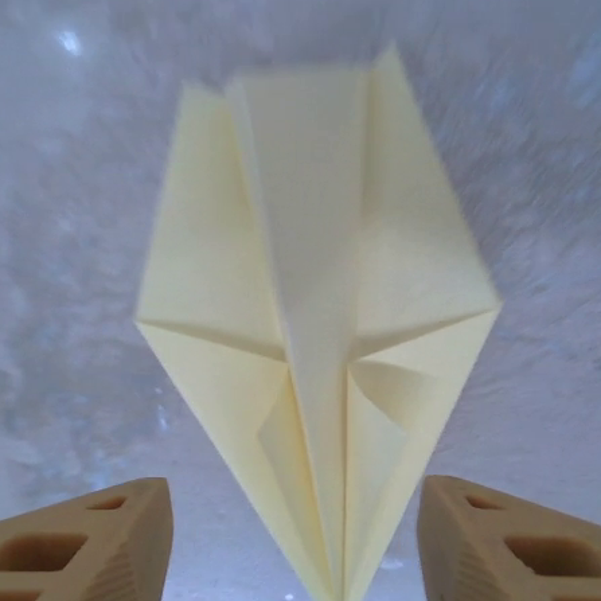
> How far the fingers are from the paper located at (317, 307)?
9.3 cm
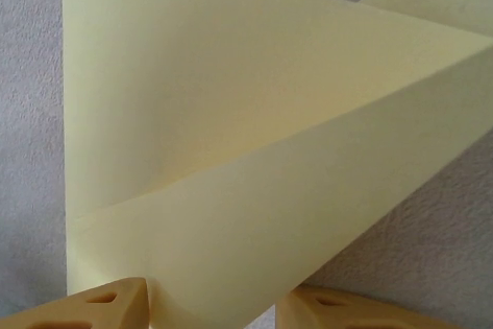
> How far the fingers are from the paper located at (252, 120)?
4.5 cm
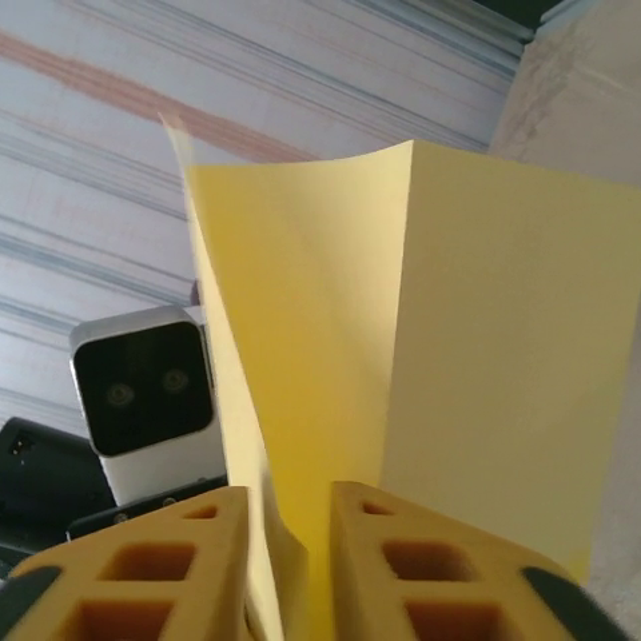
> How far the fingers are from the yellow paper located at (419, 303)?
4.9 cm
